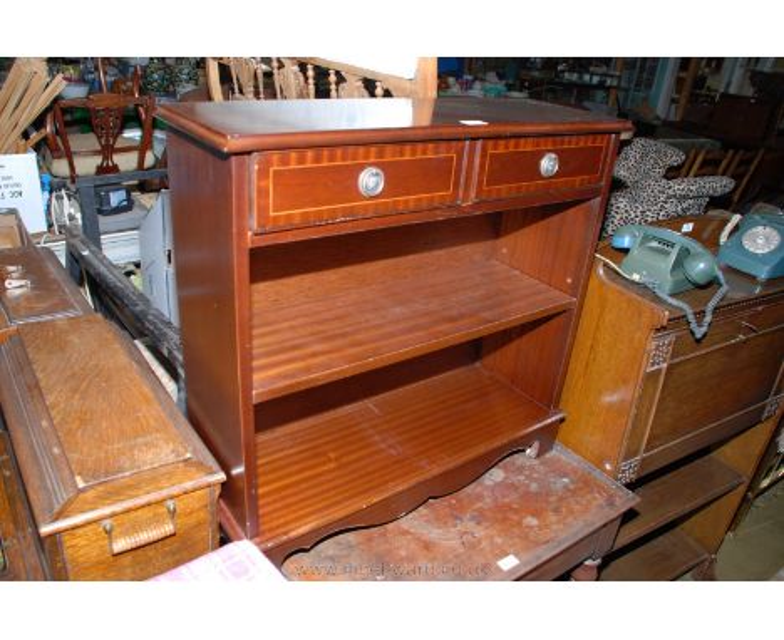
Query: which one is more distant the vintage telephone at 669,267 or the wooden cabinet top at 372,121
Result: the vintage telephone
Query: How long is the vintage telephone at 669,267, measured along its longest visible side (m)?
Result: about 0.25 metres
